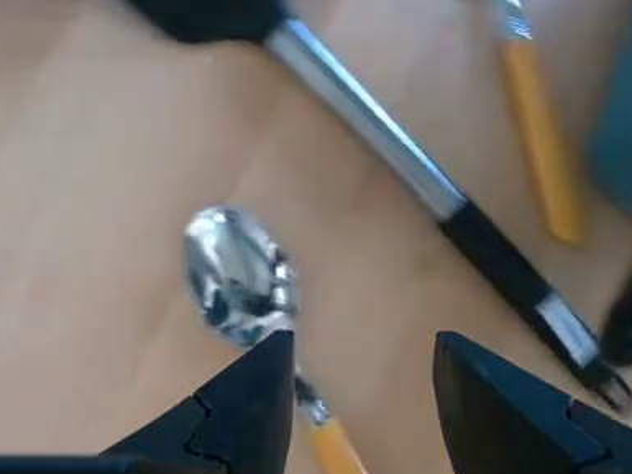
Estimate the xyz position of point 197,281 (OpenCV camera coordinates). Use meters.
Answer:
(-0.047, 0.018, 0.210)

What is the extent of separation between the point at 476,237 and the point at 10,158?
0.647 feet

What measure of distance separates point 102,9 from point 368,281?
164 millimetres

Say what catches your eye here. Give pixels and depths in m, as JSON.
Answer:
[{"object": "metal shaft", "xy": [424, 176], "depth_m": 0.239}]

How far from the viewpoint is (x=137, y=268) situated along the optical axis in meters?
0.219

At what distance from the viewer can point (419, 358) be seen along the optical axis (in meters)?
0.235

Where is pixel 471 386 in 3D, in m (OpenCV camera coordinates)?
(0.025, 0.024, 0.084)

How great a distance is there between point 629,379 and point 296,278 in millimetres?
169

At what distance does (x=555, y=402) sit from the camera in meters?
0.073

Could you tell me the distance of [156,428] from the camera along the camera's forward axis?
64mm

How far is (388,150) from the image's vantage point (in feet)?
0.789

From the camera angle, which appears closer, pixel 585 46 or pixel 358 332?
pixel 358 332

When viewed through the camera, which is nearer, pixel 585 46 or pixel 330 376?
pixel 330 376

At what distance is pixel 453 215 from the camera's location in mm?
233

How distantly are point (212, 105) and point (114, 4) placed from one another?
0.197 feet

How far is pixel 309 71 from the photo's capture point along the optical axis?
0.777ft

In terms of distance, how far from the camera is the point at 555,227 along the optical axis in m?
0.249

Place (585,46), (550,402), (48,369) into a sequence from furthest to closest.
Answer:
1. (585,46)
2. (48,369)
3. (550,402)
